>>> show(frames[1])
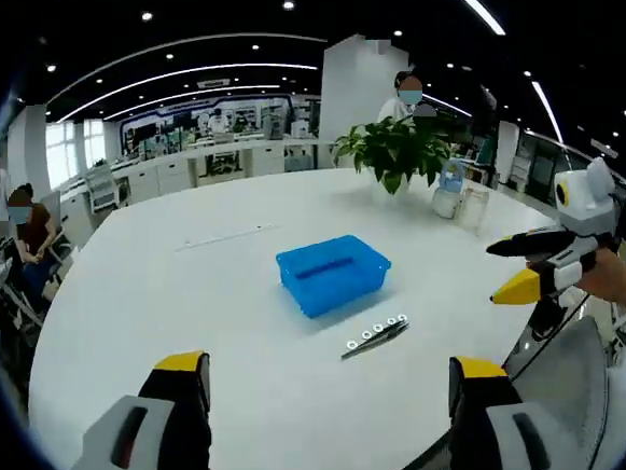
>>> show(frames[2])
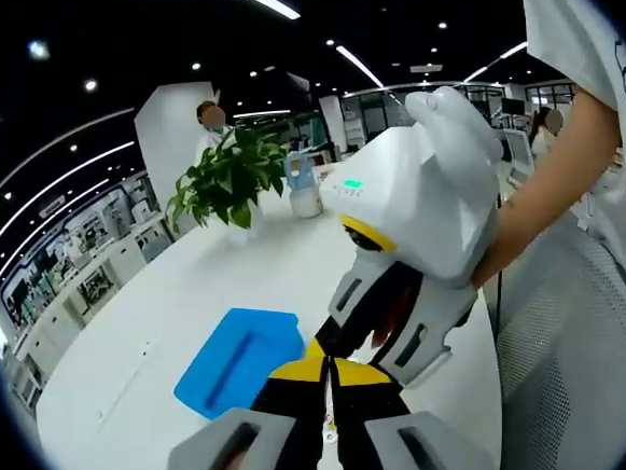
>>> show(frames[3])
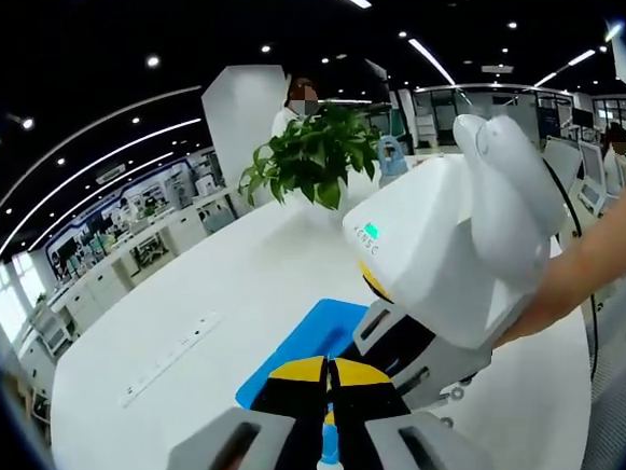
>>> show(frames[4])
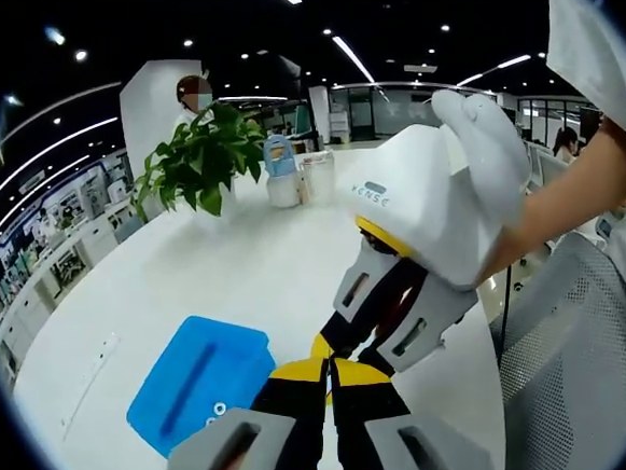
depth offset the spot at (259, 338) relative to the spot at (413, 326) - 10 cm
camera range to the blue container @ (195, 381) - 21 cm
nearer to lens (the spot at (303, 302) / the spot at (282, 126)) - The spot at (303, 302)
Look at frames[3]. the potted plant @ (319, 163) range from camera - 46 cm
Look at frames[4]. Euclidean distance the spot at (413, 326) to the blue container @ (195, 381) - 26 cm
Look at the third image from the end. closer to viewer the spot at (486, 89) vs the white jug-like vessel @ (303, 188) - The white jug-like vessel @ (303, 188)
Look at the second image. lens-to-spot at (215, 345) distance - 28 cm
